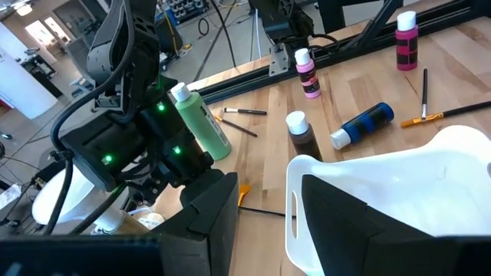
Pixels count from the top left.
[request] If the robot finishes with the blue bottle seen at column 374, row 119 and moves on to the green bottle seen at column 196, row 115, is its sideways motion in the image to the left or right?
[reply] left
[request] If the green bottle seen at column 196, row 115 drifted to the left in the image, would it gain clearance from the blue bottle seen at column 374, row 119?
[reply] yes
